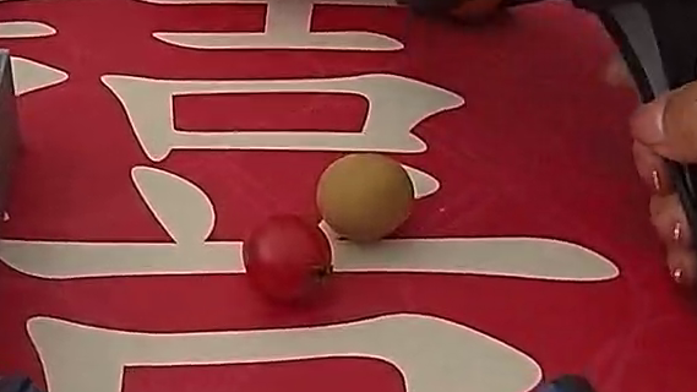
A caption banner slides in from one edge of the photo. From which edge, bottom or top, must it come to cover the kiwi at x=366, y=197 before the red tomato at x=284, y=259?

top

If objects in the photo were listed from top to bottom, which of the kiwi at x=366, y=197 or the red tomato at x=284, y=259 would come later?

the red tomato

